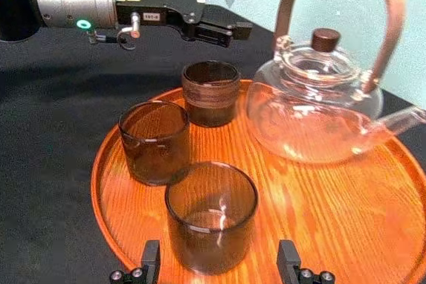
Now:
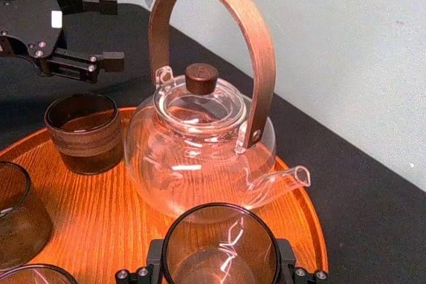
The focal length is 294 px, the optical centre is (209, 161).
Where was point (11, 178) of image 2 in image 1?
[165, 116]
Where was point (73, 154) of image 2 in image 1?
[204, 106]
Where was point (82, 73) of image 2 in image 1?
[219, 39]
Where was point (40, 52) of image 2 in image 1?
[192, 19]
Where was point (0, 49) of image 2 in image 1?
[158, 19]
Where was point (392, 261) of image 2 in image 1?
out of view
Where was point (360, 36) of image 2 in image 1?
out of view
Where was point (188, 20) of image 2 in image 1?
[271, 13]
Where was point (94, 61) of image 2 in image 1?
[230, 28]
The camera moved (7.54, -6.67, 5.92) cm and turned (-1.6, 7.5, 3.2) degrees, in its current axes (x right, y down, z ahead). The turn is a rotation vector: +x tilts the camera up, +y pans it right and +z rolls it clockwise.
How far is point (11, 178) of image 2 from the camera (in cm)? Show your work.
Match in image 1: (165, 116)
Lens distortion: small
Without the rotation = (165, 116) rotated by (1.6, -7.5, -3.2) degrees = (122, 110)
Disparity in x = 122 - 11 = 111 px
Pixels from centre = 122 - 209 = -87 px
Depth = (focal length * move right - pixels from centre * move ahead) / disparity = (294 * 7.54 - (-87) * 5.92) / 111 = (2216.76 - (-515.04)) / 111 = 2731.8 / 111 = 24.6 cm
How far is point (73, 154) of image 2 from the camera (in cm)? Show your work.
Match in image 1: (204, 106)
Lens distortion: small
Without the rotation = (204, 106) rotated by (1.6, -7.5, -3.2) degrees = (162, 98)
Disparity in x = 162 - 73 = 89 px
Pixels from centre = 162 - 209 = -47 px
Depth = (focal length * move right - pixels from centre * move ahead) / disparity = (294 * 7.54 - (-47) * 5.92) / 89 = (2216.76 - (-278.24)) / 89 = 2495 / 89 = 28.0 cm
